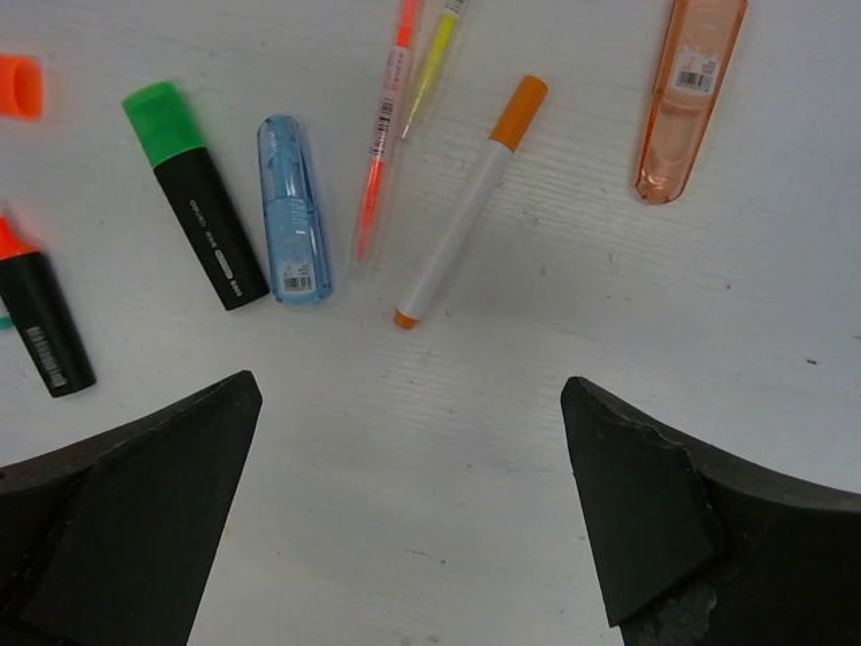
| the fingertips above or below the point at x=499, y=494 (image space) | above |
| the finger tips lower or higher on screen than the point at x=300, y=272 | lower |
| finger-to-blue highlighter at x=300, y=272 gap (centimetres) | 11.5 |
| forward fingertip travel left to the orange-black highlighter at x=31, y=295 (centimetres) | 9.6 |
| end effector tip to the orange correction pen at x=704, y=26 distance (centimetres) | 18.7 |
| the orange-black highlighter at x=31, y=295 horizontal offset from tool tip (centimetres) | 19.4 left |
